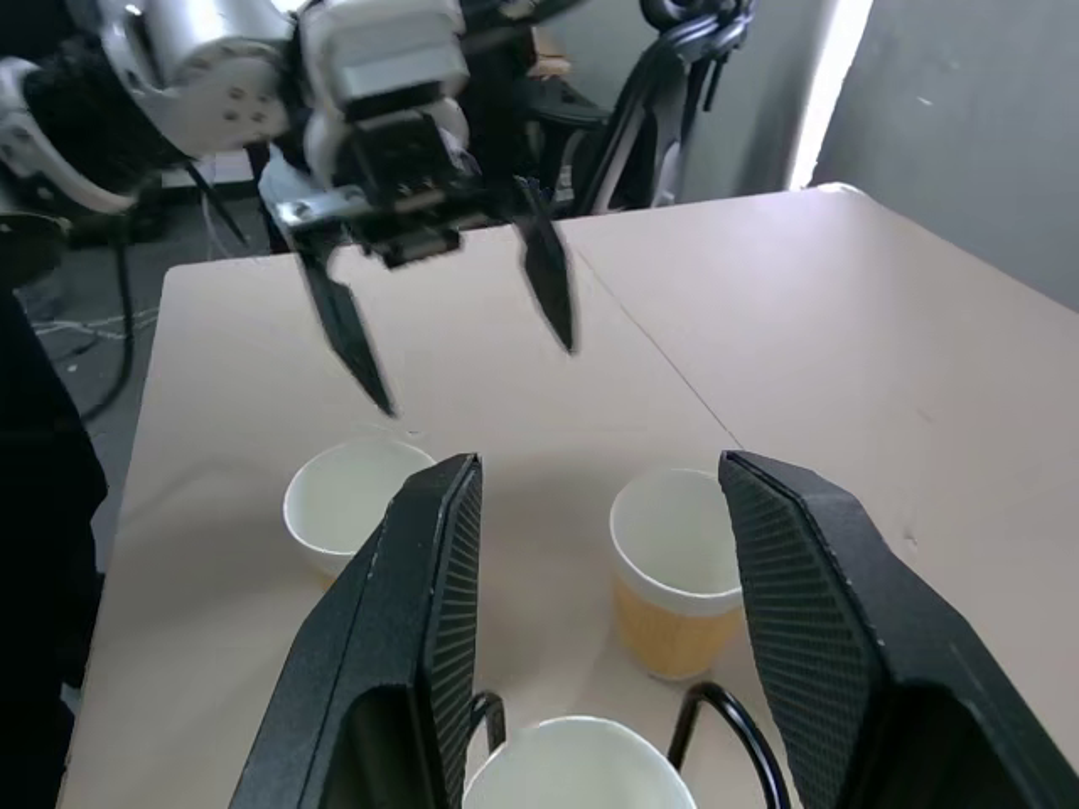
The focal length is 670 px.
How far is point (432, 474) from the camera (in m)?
0.089
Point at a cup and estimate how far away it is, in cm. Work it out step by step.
Pixel: (671, 535)
Opposite edges: (669, 470), (683, 678)
Size in the image = √((683 − 669)² + (678 − 470)²) = 208 px
Physical size ≈ 10.2 cm
Depth = focal length × physical size ÷ size in the image = 670 × 10.2 ÷ 208 = 32.9 cm
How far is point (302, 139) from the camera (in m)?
0.266
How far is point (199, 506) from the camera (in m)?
0.397
